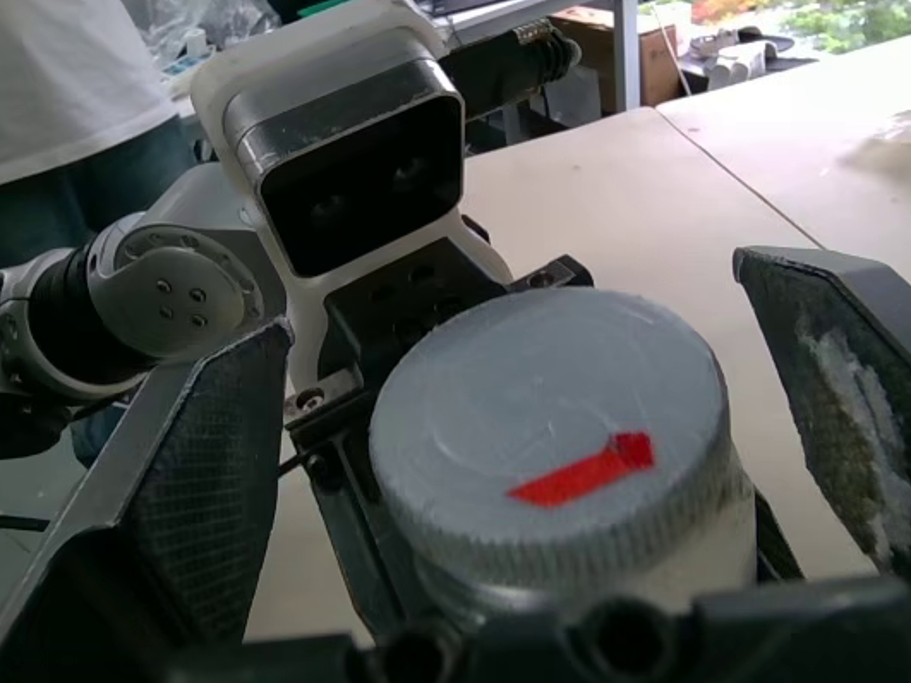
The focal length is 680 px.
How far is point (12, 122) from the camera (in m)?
0.87
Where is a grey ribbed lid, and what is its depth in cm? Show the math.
Pixel: (520, 388)
Endpoints: (371, 455), (726, 421)
Apparent span = √((726 - 371)² + (455 - 421)²) = 357 px
Actual span ≈ 4.6 cm
Distance from the camera = focal length × actual span / apparent span = 680 × 4.6 / 357 = 8.8 cm
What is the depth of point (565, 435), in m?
0.08
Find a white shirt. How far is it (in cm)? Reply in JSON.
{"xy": [36, 78], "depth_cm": 86.8}
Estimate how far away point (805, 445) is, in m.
0.09
